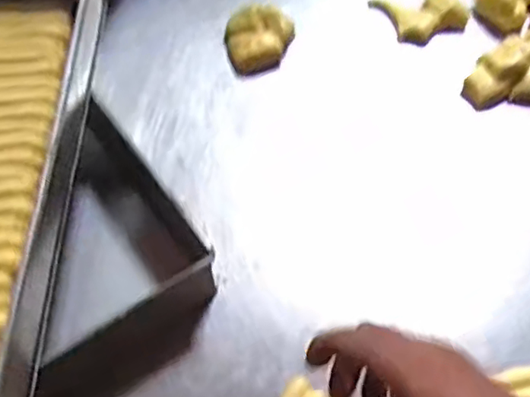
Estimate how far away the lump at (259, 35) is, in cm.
57.3
